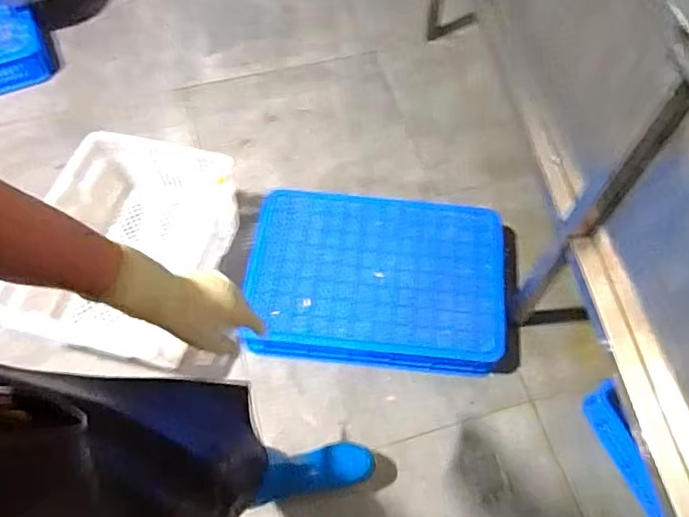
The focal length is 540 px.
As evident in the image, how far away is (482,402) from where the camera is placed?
1174mm

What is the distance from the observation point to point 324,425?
1.167 m

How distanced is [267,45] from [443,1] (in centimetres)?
54.9

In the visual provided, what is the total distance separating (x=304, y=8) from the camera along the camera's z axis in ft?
6.199

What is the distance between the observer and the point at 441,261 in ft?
4.130

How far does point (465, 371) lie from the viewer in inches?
46.58

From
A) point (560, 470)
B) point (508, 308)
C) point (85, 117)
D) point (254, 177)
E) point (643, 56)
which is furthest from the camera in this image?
point (85, 117)

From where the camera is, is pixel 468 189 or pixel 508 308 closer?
pixel 508 308

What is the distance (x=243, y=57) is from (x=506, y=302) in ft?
3.466

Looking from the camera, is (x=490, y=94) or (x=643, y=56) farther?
(x=490, y=94)

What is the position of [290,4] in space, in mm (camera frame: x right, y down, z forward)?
(-180, -852, 1889)

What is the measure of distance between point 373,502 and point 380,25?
1455 mm

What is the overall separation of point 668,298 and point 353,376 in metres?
0.658

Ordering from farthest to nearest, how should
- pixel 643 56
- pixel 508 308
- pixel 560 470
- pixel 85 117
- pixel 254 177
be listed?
pixel 85 117 > pixel 254 177 > pixel 508 308 > pixel 560 470 > pixel 643 56

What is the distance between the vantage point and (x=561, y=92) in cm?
112.5

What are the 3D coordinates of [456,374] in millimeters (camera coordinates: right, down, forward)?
(249, 259, 1190)

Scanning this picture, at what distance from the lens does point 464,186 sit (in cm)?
148.6

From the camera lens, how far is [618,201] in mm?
845

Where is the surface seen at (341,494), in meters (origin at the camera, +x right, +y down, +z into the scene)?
(-0.005, 0.480, 1.085)

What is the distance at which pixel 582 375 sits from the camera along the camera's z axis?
120.1 cm

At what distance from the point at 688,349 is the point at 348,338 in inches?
25.46

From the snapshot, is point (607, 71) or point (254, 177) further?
point (254, 177)

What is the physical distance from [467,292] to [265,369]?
48.8 cm
